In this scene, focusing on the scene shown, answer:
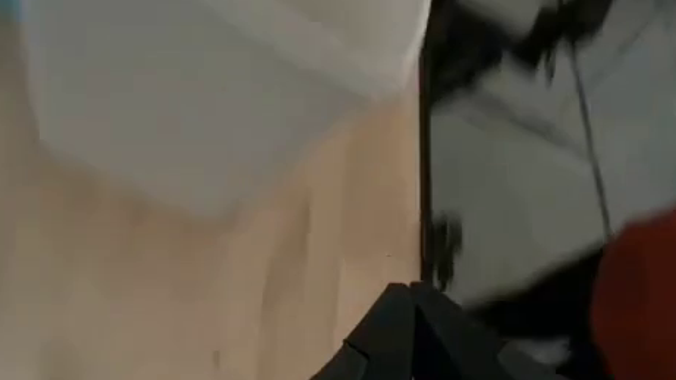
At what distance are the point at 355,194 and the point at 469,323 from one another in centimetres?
51.4

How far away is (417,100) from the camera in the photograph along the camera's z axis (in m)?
0.730

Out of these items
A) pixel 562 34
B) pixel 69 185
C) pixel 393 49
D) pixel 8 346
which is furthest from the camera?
pixel 562 34

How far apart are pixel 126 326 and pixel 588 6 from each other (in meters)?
0.817

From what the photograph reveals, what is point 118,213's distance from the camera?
0.444m

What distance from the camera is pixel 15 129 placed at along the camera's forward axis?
16.94 inches

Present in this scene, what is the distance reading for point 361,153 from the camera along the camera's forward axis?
62.7 cm

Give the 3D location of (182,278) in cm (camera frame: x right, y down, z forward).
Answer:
(-14.5, 8.3, 45.0)

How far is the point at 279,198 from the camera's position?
0.537m

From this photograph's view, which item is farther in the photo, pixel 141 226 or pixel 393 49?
pixel 141 226

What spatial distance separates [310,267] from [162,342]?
16.8 cm

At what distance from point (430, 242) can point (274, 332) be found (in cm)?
23.5

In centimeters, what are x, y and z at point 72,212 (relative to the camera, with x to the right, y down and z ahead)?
(-23.0, 2.0, 42.6)

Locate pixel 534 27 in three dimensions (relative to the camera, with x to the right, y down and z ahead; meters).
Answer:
(0.360, -0.297, 0.862)

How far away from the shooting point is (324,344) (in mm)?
494

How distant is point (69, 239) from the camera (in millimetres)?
416

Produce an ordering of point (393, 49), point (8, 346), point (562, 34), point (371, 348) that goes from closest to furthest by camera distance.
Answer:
1. point (371, 348)
2. point (393, 49)
3. point (8, 346)
4. point (562, 34)

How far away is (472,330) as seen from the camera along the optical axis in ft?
0.250

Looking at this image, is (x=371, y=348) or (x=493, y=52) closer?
(x=371, y=348)

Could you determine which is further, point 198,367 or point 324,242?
point 324,242

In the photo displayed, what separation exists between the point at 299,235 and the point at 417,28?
293mm

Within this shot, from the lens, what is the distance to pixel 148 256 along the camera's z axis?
0.443 meters

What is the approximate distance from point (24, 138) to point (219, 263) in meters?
0.198
